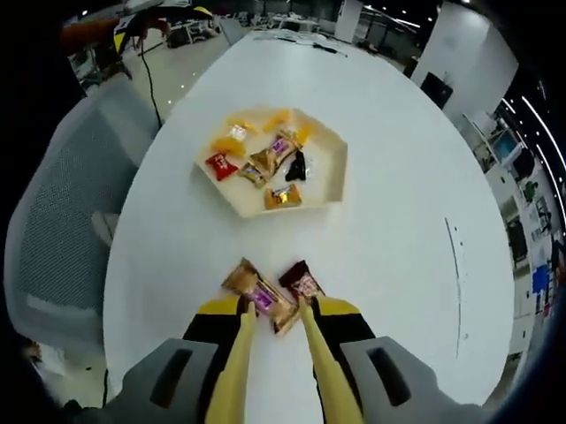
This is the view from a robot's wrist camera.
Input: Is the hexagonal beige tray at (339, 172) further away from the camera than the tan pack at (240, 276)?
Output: Yes
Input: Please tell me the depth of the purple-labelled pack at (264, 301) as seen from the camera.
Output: The camera is 16.6 centimeters from the purple-labelled pack at (264, 301).
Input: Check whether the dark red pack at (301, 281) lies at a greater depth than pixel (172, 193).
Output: No
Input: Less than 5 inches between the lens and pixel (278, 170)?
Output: No
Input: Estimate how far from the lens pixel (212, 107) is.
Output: Around 32.4 centimeters.
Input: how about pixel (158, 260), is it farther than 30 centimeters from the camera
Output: No
